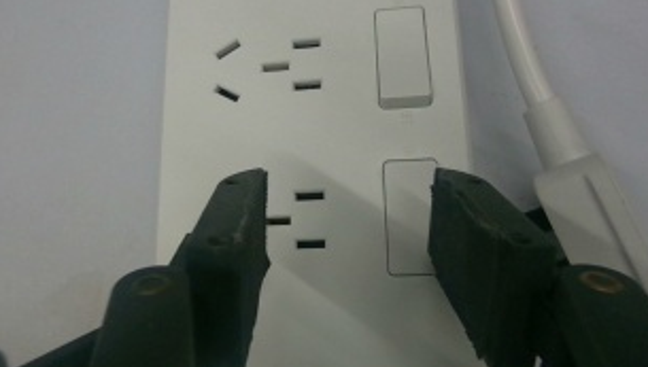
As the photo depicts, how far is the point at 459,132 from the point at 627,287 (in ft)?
0.199

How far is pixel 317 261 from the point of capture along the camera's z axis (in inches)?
4.70

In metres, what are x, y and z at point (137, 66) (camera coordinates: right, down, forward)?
(-0.069, -0.043, 0.167)

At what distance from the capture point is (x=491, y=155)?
14.2 centimetres

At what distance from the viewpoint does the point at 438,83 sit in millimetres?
124

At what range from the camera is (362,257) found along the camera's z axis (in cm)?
11.8

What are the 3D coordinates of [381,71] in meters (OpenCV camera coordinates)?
(0.016, -0.031, 0.126)

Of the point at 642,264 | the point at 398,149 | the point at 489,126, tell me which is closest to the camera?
the point at 642,264

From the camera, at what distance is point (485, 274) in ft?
0.242

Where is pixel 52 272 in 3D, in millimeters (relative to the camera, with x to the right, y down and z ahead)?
(-94, 31, 156)

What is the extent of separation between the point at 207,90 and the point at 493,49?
0.091 m

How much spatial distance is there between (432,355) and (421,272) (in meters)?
0.019

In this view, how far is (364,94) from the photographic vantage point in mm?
127

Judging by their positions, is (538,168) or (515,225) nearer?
(515,225)

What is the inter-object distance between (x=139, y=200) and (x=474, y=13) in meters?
0.129

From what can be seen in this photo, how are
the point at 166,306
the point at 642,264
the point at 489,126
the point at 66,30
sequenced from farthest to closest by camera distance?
the point at 66,30
the point at 489,126
the point at 642,264
the point at 166,306

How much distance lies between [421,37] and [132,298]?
100mm

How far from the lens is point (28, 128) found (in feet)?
0.555

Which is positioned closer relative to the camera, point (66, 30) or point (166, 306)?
point (166, 306)

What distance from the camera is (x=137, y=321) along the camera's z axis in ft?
0.198

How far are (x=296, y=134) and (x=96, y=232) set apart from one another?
3.24 inches

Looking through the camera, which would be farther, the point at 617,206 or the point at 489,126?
the point at 489,126

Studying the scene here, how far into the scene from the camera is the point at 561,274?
69 millimetres
